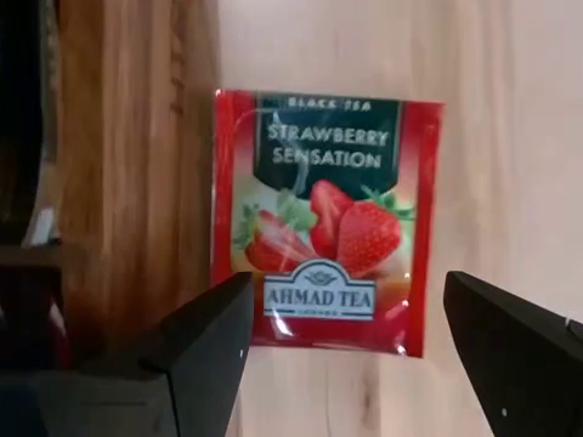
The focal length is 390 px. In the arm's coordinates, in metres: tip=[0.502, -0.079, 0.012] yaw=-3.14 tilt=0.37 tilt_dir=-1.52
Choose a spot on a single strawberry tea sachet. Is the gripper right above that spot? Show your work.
Single strawberry tea sachet: pixel (324, 221)
Going straight down, the gripper lands at: (358, 285)
Gap right in the image ≈ -0.009 m
Gap up in the image ≈ 0.018 m
Image right, in the arm's axes = (cos(yaw), sin(yaw)) = (cos(-3.14), sin(-3.14)) = (-1.000, -0.002)
Image up, in the arm's axes = (-sin(yaw), cos(yaw)) = (0.002, -1.000)
Move = gap right · image right + gap up · image up = -0.009 · (-1.000, -0.002) + 0.018 · (0.002, -1.000) = (0.009, -0.018) m
New position = tip + move = (0.502, -0.079) + (0.009, -0.018) = (0.511, -0.097) m
Distance to move = √(0.009² + (-0.018)²) = 0.02012 m
Lined up (within 0.02 m)? 0.02012 ≥ 0.02, so no
